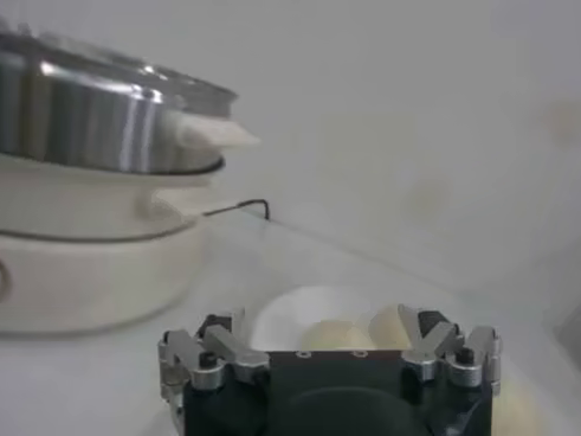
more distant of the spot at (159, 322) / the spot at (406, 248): The spot at (406, 248).
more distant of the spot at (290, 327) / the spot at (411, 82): The spot at (411, 82).
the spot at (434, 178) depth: 64.0 cm.
